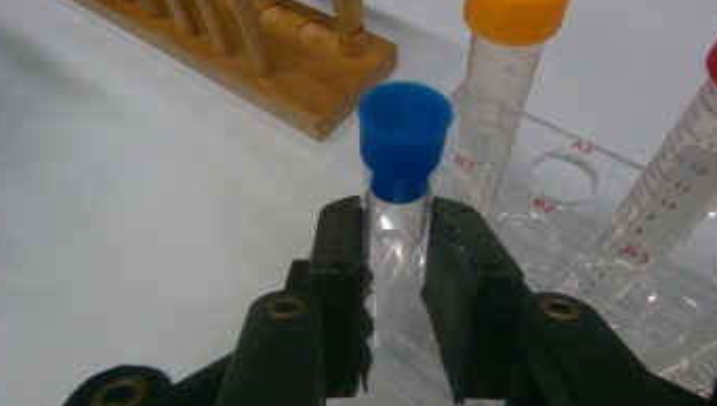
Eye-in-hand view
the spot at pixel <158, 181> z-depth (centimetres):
22.2
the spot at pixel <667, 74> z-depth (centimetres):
24.1
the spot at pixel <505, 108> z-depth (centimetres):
11.6
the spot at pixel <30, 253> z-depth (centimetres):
20.4
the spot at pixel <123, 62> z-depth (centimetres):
27.4
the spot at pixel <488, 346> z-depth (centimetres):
7.6
